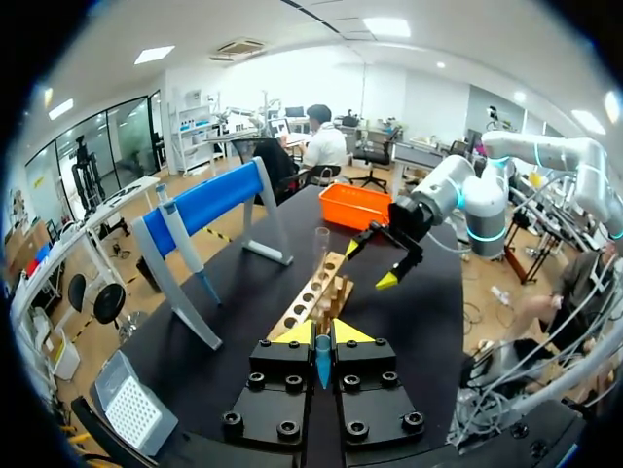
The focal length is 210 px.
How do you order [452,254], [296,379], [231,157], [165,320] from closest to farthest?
[296,379], [165,320], [452,254], [231,157]

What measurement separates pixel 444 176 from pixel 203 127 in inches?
192.27

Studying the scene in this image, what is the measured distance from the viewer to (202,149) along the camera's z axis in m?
3.706

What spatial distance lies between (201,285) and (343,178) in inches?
115.16

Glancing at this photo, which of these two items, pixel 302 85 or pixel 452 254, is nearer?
pixel 452 254

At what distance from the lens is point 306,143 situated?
1964 mm

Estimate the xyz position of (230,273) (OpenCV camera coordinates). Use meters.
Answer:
(-0.241, 0.077, 0.505)

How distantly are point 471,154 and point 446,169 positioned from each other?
479.3 centimetres

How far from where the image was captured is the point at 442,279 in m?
0.516

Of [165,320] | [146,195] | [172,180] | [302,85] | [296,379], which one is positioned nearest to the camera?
[296,379]

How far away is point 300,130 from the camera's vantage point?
4799mm

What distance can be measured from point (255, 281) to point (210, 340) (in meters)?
0.197

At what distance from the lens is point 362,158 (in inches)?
99.73

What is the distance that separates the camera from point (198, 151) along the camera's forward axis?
11.863 feet

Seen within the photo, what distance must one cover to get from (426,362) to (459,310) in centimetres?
18.7

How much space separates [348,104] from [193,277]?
5.425m

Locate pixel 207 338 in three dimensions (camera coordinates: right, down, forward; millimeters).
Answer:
(-214, 178, 318)

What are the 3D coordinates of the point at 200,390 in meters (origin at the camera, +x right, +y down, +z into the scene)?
(-0.224, 0.269, 0.259)

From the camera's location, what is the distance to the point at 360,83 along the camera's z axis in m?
3.905

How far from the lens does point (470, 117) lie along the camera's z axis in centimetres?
329.6

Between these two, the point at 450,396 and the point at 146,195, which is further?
the point at 146,195

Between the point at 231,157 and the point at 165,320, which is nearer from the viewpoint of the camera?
the point at 165,320

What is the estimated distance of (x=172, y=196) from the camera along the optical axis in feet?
8.855
